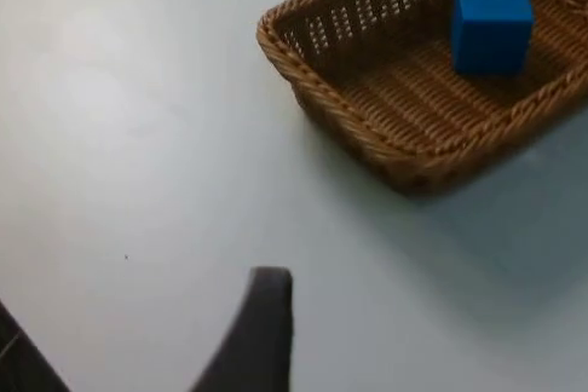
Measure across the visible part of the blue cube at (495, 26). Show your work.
Actual span ~ 5.7 cm
Edges: (451, 26), (531, 26)
Apparent span = 531 - 451 = 80 px
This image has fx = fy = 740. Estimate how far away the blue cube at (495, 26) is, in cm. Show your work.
Depth = focal length * actual span / apparent span = 740 * 5.7 / 80 = 52.7 cm
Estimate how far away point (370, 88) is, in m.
0.571
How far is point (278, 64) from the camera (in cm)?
51.8
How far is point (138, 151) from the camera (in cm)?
55.6
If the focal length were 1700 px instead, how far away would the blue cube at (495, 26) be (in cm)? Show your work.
Depth = focal length * actual span / apparent span = 1700 * 5.7 / 80 = 121.1 cm
